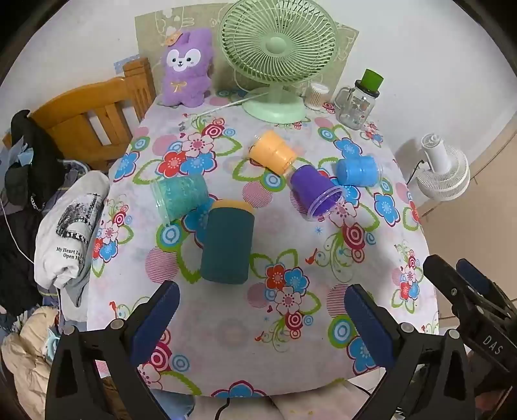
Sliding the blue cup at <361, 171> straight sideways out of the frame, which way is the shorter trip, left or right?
right
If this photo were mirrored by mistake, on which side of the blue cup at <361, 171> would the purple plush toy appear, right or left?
right
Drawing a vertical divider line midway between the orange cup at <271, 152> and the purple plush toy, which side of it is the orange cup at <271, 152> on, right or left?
right
